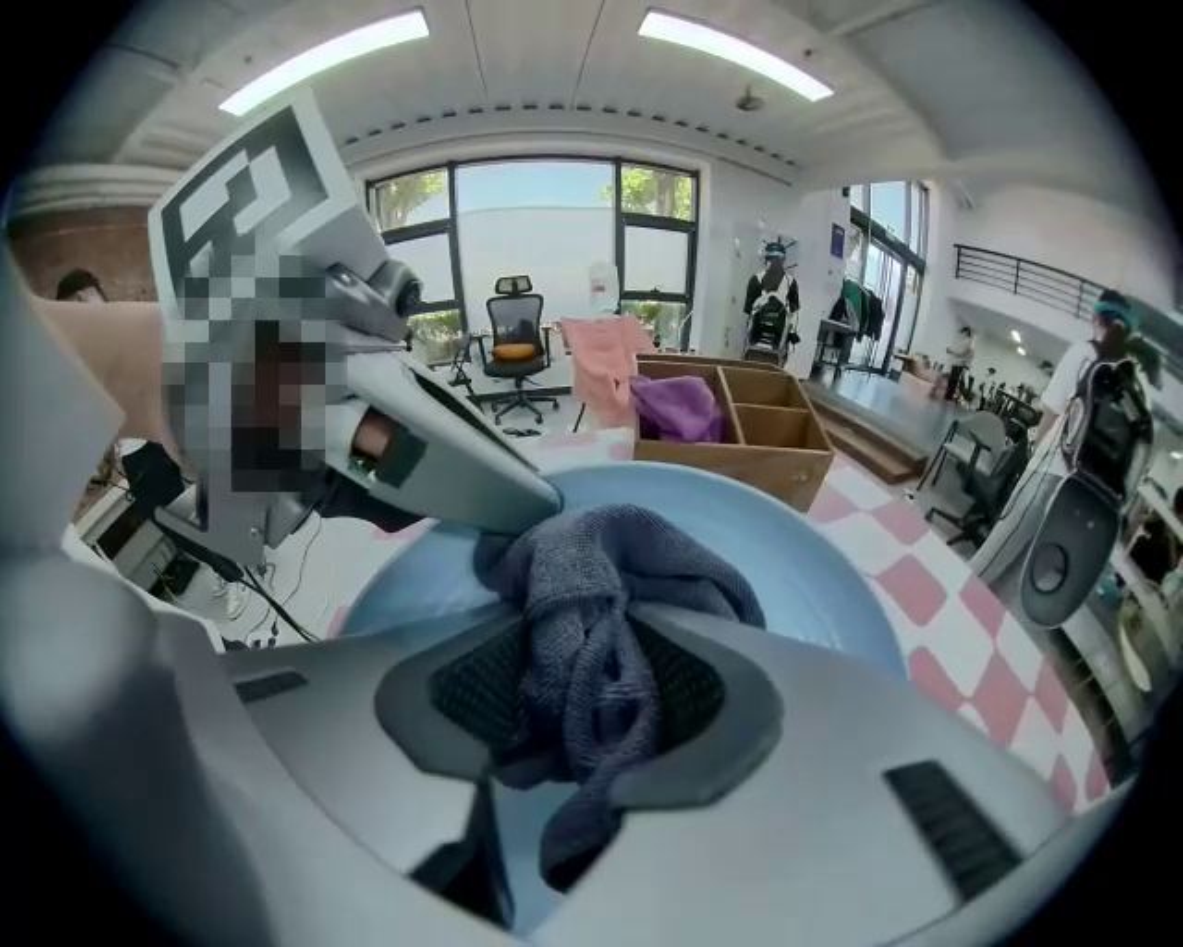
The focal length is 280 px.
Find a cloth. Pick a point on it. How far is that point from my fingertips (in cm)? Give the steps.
Where the fingertips would meet: at (569, 597), depth ≈ 10.7 cm
Cloth: at (675, 409), depth ≈ 22.6 cm
Ahead = object depth - fingertip depth = 22.6 - 10.7 = 11.9 cm
Right of the fingertips ≈ 8.2 cm
Down from the fingertips ≈ -10.1 cm
Straight-line distance = √(ahead² + right² + down²) = √(11.9² + 8.2² + (-10.1)²) = 17.6 cm
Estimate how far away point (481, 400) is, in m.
2.619
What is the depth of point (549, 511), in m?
0.119
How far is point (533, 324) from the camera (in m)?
2.351
